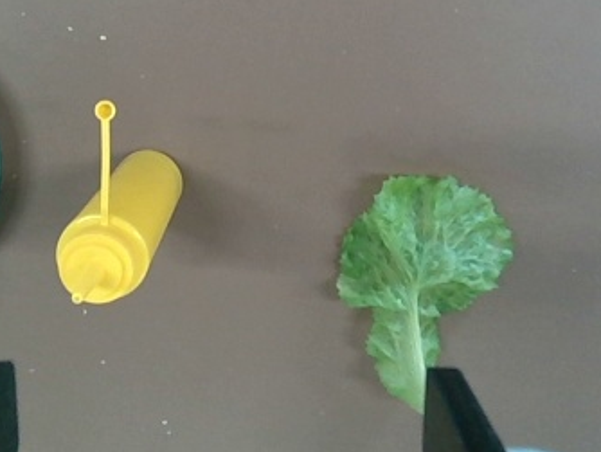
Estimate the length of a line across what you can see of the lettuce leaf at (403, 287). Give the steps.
Real size ≈ 13.5 cm
Opposite edges: (367, 348), (465, 186)
Size in the image = √((465 − 367)² + (348 − 186)²) = 189 px
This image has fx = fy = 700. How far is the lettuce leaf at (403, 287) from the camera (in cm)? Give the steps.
Depth = focal length × real size / size in the image = 700 × 13.5 / 189 = 50.0 cm
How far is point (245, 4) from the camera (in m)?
0.47
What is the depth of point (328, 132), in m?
0.48
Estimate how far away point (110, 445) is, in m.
0.54
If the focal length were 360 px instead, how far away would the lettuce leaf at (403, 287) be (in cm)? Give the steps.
Depth = focal length × real size / size in the image = 360 × 13.5 / 189 = 25.7 cm
